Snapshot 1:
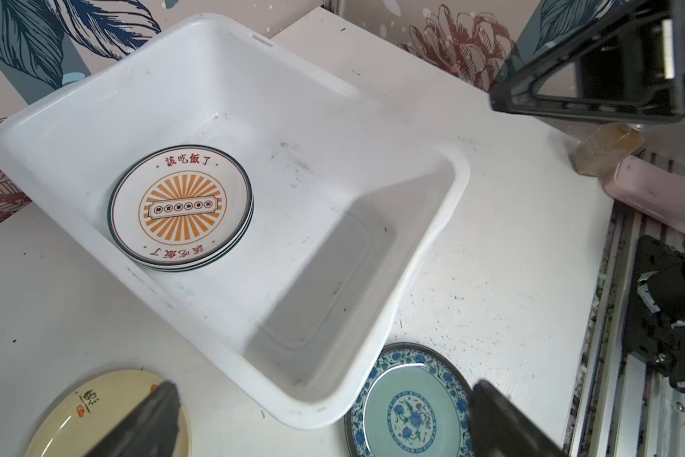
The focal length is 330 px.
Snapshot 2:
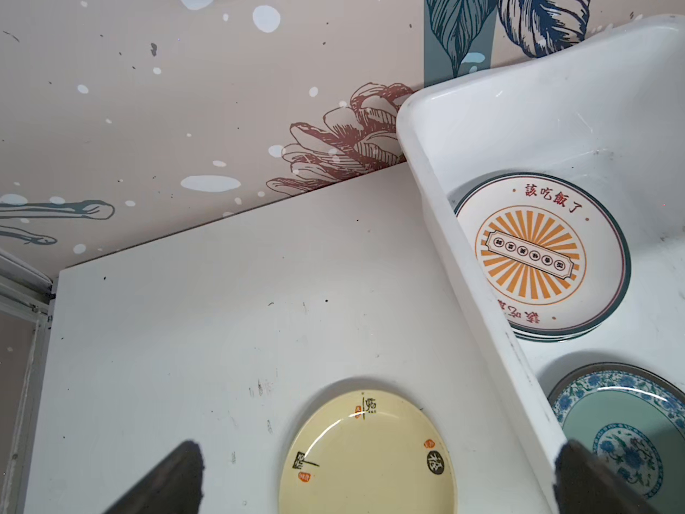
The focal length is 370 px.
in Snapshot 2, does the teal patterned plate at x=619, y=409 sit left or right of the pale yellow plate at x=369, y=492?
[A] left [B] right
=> [B] right
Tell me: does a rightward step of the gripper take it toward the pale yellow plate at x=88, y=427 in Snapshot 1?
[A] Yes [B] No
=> [B] No
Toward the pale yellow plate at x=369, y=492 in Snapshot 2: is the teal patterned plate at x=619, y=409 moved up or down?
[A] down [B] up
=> [A] down
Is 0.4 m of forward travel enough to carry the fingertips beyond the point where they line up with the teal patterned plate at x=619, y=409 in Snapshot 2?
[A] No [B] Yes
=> [B] Yes
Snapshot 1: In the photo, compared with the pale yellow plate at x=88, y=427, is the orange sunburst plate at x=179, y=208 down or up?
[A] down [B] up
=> [B] up
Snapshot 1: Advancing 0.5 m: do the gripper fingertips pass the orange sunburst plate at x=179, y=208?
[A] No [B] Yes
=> [B] Yes
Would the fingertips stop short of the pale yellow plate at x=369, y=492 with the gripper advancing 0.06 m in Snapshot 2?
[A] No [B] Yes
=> [B] Yes
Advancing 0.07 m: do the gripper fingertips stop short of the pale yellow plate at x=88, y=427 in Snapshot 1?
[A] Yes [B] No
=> [A] Yes
